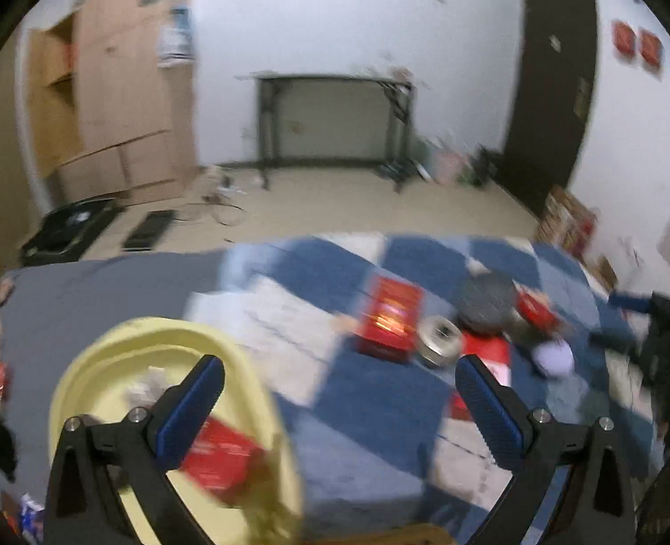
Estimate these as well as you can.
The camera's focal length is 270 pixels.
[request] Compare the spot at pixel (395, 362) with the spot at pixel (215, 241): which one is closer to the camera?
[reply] the spot at pixel (395, 362)
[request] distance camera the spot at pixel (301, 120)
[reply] 66.8 inches
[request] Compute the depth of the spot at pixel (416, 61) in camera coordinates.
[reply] 56.4 inches
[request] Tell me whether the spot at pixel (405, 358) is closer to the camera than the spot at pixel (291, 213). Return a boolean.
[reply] true
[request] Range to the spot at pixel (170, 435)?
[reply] 2.4 inches
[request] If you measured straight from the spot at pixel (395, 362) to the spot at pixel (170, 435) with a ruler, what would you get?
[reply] 8.9 inches
